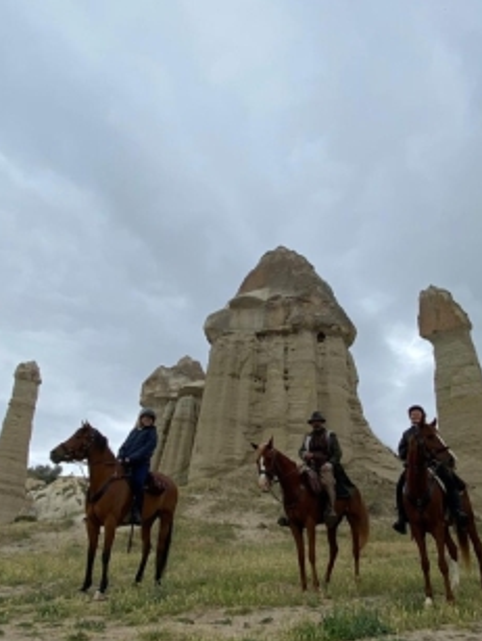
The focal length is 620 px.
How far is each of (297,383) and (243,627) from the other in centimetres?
2779

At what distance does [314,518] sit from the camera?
11728 millimetres

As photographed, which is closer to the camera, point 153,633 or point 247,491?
point 153,633

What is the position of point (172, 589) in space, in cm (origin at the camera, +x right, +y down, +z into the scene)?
(-119, 475, 1084)

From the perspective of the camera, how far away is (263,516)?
92.8 feet

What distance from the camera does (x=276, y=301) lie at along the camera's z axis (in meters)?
39.3

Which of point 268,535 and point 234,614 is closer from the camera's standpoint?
point 234,614

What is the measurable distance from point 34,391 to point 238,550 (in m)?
25.1

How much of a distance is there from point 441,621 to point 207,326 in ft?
108

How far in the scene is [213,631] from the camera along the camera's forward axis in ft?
24.6

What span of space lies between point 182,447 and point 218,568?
2987cm

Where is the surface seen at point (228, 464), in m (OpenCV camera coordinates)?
(-0.65, 8.11, 34.42)

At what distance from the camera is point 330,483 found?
12.1 meters

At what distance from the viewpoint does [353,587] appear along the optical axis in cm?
1147

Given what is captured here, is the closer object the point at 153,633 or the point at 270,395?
the point at 153,633

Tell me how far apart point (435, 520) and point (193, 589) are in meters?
4.39

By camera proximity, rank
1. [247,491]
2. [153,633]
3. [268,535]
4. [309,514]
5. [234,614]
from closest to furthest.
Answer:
[153,633]
[234,614]
[309,514]
[268,535]
[247,491]

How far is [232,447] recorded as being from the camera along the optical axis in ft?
114

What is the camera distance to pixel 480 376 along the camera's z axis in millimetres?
31903

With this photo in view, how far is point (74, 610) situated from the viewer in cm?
916

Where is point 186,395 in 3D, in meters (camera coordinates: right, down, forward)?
(-3.95, 5.70, 46.10)

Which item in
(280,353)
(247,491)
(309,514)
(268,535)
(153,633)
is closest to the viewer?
(153,633)

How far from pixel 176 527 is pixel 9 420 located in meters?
19.4
